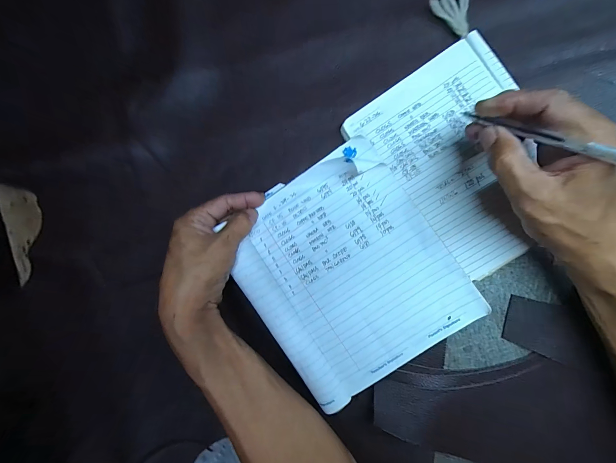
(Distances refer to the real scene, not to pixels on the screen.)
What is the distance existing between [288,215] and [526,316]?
0.248m

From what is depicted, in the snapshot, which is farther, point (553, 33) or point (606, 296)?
point (553, 33)

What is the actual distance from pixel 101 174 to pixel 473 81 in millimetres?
422

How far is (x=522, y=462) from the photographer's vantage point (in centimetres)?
27.2

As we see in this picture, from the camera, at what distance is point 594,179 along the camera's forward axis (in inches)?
7.02

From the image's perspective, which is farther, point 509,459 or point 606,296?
point 509,459

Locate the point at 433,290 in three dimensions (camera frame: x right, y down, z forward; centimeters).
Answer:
(12.1, 5.7, 27.3)

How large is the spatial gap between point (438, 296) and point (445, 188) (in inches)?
4.09

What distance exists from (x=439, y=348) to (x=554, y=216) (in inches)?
6.26

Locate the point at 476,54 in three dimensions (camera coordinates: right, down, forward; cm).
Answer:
(15.8, -16.6, 26.6)

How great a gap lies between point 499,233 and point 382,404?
0.649 ft

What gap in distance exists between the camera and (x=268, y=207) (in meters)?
0.289

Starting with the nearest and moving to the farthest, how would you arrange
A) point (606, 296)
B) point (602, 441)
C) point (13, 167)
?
1. point (606, 296)
2. point (602, 441)
3. point (13, 167)

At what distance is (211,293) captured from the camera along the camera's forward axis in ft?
0.793

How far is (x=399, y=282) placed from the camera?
277 mm

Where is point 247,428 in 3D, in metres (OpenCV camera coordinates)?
(-0.049, 0.160, 0.230)

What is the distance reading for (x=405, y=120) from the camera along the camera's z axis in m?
0.278

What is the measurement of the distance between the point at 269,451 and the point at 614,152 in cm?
31.3

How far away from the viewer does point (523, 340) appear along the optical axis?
26.9 centimetres

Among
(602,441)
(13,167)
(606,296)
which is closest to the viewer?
(606,296)

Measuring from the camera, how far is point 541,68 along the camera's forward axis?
0.893ft

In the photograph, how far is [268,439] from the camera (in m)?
0.234
